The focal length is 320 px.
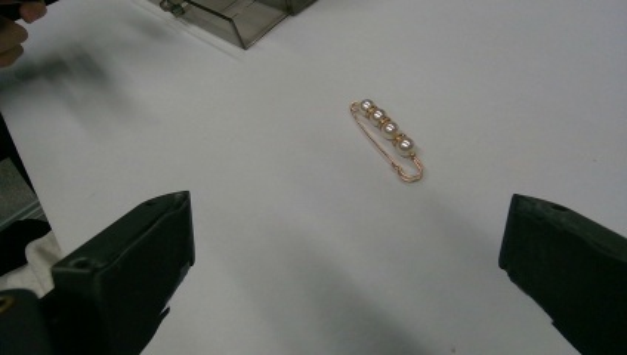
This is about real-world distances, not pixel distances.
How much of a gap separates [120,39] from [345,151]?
314 millimetres

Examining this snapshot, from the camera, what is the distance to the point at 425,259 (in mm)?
163

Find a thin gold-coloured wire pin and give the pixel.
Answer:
(386, 139)

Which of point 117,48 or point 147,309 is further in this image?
point 117,48

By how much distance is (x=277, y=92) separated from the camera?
258 millimetres

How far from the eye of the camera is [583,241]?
67mm

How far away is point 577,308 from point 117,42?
440 mm

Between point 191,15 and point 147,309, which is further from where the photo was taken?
point 191,15

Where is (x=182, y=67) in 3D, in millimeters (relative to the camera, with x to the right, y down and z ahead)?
(-124, -105, 305)

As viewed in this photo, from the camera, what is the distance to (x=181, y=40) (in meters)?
0.334

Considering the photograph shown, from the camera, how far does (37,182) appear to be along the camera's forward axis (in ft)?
0.818

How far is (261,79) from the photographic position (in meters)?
0.272

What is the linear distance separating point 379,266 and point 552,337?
0.251 feet

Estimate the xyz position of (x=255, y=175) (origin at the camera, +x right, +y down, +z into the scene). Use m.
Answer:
(-0.038, -0.001, 0.214)

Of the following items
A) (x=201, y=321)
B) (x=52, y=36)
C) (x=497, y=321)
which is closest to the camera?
(x=497, y=321)

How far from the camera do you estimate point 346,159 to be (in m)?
0.208

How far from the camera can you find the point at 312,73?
263 mm

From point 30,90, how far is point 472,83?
0.418 m
